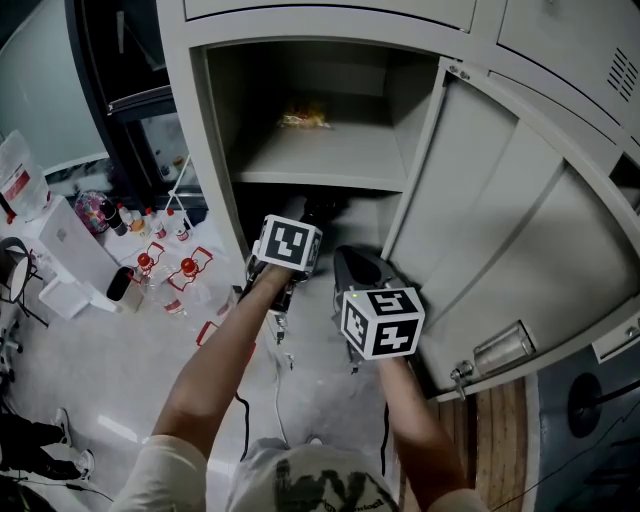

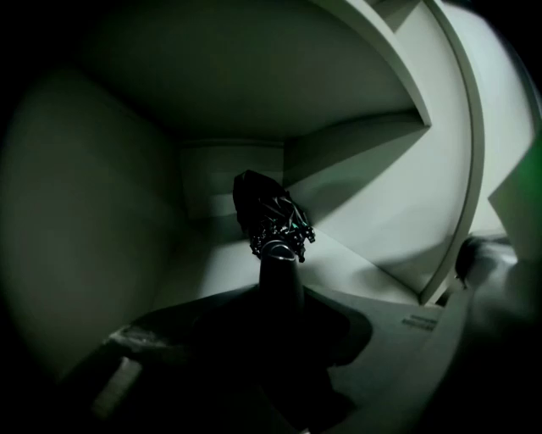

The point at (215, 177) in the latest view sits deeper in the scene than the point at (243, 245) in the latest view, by 3 inches.
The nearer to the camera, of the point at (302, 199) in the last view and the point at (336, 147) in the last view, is the point at (336, 147) in the last view.
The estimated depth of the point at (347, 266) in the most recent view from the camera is 7 inches.
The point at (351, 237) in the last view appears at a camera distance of 8 inches.
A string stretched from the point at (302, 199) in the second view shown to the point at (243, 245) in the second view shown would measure 7 inches.
